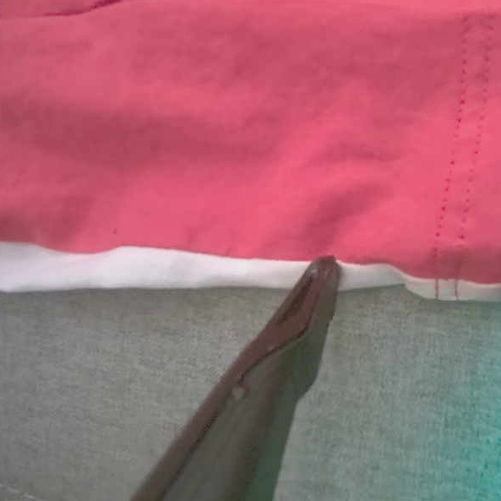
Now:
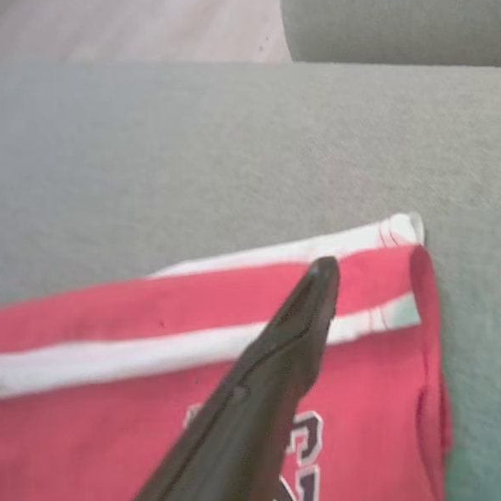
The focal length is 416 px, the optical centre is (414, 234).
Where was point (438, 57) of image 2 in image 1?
out of view
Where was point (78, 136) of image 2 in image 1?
out of view
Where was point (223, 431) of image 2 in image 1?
on the gripper
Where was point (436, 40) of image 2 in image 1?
out of view
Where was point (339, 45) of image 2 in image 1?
out of view
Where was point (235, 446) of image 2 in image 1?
on the gripper
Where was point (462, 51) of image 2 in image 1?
out of view
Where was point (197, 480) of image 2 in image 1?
on the gripper
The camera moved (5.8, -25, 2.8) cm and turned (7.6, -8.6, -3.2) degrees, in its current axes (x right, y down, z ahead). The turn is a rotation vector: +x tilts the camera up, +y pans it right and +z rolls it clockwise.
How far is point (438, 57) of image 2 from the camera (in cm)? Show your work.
Match in image 1: out of view, so can't triangulate
Estimated depth: about 39.8 cm
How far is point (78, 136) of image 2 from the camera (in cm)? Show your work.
Match in image 1: out of view, so can't triangulate
Estimated depth: about 31.9 cm
